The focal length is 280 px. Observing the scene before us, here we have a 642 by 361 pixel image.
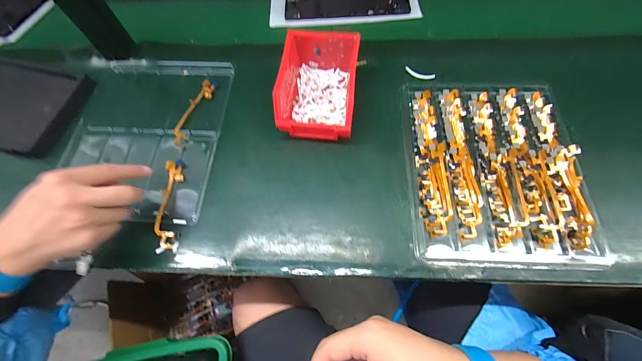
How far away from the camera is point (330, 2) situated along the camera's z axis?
0.572 m

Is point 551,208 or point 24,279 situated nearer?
point 24,279

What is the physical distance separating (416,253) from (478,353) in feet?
0.431

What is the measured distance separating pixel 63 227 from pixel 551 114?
62.5 cm

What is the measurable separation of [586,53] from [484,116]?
10.57 inches

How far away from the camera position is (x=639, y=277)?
1.071 feet

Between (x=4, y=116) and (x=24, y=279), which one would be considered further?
(x=4, y=116)

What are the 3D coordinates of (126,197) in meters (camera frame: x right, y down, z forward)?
(-0.210, 0.018, 0.307)

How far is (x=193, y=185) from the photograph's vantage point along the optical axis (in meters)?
0.400

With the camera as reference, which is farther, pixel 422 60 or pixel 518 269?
pixel 422 60

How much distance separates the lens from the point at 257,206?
0.380 m

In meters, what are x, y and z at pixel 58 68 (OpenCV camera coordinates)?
(-0.465, -0.197, 0.502)

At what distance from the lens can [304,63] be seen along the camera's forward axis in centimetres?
46.1

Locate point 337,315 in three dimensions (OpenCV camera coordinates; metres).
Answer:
(0.057, 0.471, 0.990)

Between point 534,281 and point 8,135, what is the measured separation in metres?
0.764

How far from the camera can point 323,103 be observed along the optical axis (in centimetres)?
44.2

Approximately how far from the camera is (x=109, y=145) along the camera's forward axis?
0.429m

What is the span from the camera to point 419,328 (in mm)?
497

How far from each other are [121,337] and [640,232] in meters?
1.045

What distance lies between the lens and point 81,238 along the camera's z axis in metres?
0.294

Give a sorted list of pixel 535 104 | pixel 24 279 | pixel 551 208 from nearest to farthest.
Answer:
pixel 24 279, pixel 551 208, pixel 535 104

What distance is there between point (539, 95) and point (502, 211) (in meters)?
0.209

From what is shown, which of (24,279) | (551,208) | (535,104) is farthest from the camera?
(535,104)
